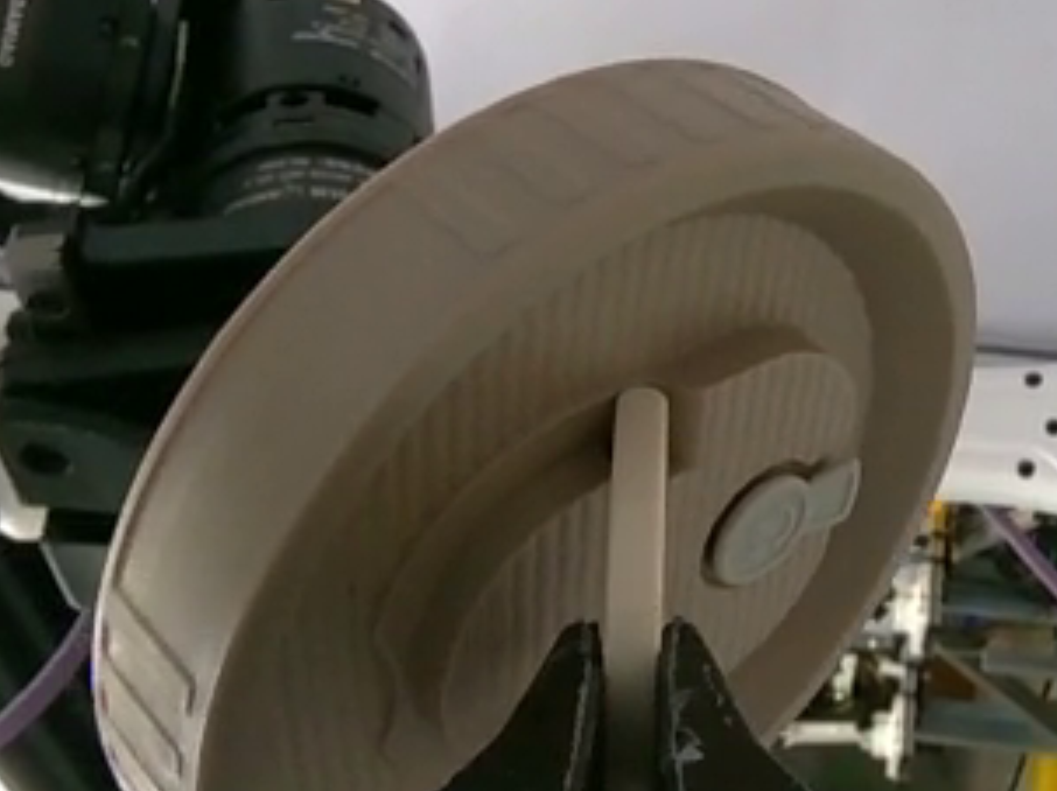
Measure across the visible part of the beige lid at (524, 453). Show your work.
Actual size ~ 9.9 cm
Edges: (103, 600), (970, 299)
Size in the image = sqrt((970 - 103)**2 + (600 - 299)**2) = 918 px
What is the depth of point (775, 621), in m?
0.179
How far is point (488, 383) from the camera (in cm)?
13.2
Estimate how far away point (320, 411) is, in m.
0.122
